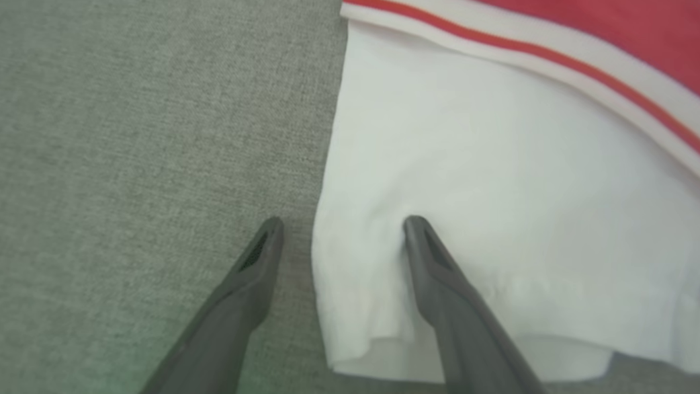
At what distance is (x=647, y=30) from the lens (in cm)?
10.8

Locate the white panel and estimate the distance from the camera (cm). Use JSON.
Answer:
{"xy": [500, 198], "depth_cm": 11.1}

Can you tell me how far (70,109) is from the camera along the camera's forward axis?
10.4cm

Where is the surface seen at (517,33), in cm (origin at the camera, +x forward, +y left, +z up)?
(11.3, -5.7, 5.5)

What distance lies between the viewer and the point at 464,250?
0.102m

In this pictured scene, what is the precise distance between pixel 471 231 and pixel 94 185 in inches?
4.67

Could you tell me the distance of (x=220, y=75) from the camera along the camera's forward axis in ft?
0.380

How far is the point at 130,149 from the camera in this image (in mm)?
101

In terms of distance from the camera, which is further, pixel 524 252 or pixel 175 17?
pixel 175 17

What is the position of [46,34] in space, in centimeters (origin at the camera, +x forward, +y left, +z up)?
(11.6, 11.3, 6.1)

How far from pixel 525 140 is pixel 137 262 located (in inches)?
5.23

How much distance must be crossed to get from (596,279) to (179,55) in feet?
0.535

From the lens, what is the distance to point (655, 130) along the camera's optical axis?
0.103 meters

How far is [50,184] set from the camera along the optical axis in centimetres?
9.4

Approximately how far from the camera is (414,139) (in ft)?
0.375

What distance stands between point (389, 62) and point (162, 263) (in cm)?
10.4
